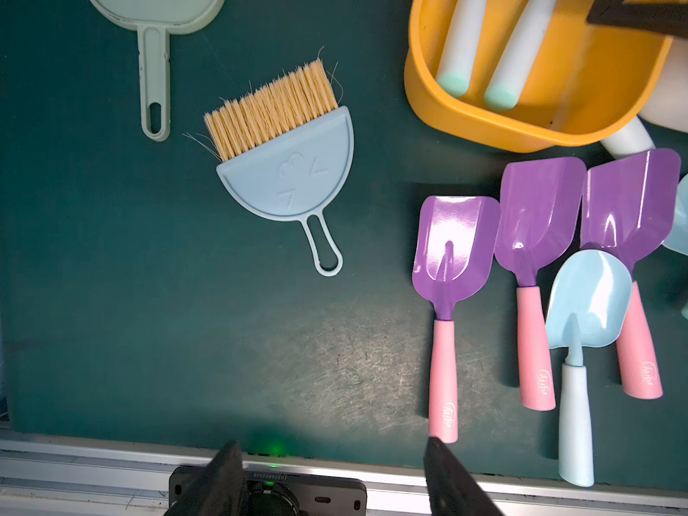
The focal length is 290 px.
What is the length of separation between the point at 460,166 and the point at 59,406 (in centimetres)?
44.1

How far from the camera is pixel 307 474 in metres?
0.28

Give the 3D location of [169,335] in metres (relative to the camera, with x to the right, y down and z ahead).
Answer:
(-0.167, 0.069, 0.266)

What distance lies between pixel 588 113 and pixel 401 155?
138 mm

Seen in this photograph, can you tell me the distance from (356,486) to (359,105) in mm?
336

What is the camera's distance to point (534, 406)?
0.26 m

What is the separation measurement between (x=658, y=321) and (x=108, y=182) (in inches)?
20.54

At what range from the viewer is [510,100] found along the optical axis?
0.24m

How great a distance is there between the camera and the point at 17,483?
10.74 inches

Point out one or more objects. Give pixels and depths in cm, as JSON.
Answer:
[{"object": "tan-bristled brush", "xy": [274, 108], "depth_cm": 24.6}, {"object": "loose pale blue shovel", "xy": [591, 299], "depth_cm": 26.7}, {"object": "mat", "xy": [148, 334], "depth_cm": 26.5}]

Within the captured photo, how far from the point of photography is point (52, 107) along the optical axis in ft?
0.80

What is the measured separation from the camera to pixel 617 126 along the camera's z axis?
202 millimetres

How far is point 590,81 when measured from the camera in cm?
23.8

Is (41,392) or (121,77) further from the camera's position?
(41,392)

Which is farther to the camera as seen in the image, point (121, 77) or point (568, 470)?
point (568, 470)

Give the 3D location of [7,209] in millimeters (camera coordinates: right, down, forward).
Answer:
(-303, -41, 250)

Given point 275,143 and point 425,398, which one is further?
point 425,398

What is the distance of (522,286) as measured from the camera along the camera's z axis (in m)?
0.27
